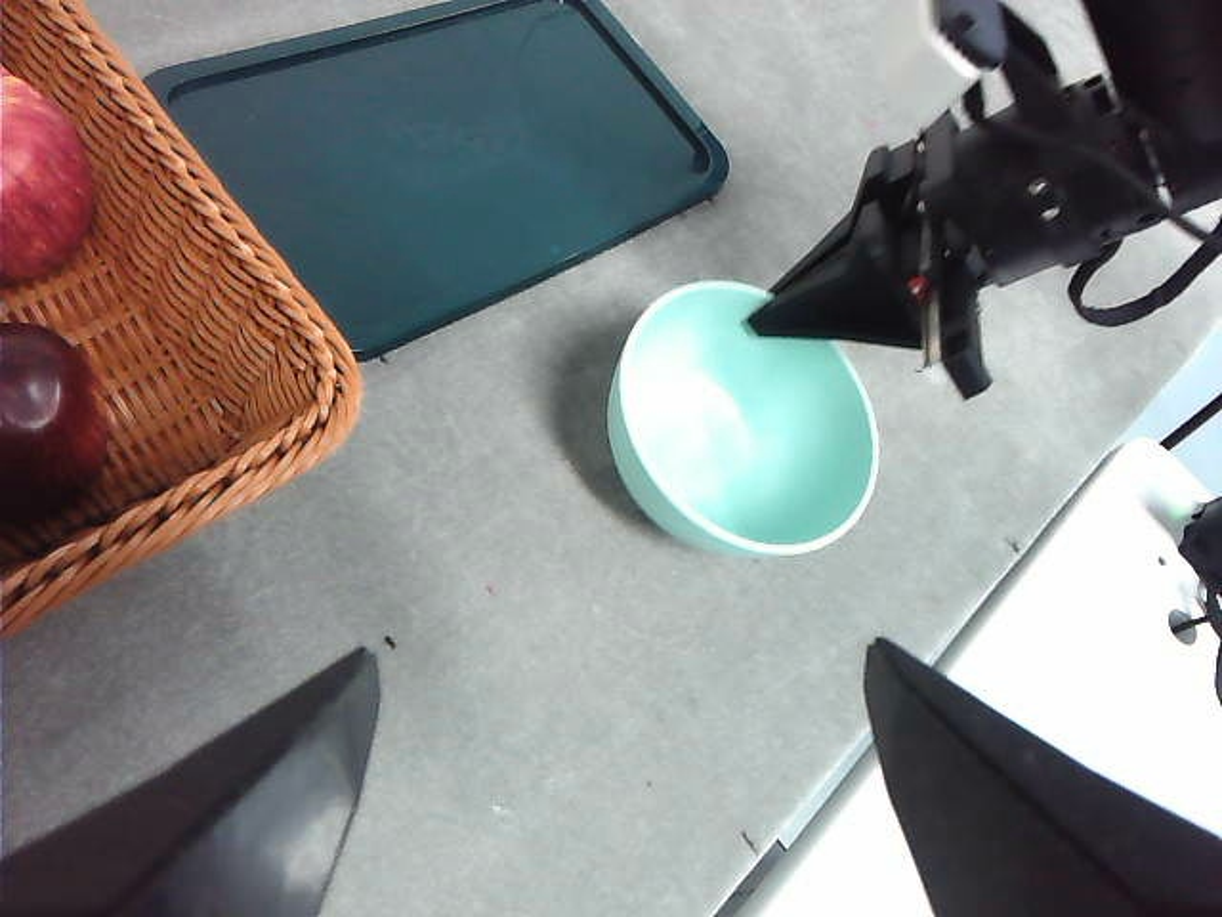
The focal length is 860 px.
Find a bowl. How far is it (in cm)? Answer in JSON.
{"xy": [736, 430], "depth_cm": 41.8}
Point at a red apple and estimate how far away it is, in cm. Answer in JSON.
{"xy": [29, 191], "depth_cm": 28.0}
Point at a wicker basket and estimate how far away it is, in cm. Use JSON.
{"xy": [210, 325], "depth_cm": 31.9}
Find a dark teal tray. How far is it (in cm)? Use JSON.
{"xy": [440, 153], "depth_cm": 42.8}
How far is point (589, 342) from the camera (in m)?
0.416
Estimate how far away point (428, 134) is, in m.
0.430
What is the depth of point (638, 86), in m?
0.501
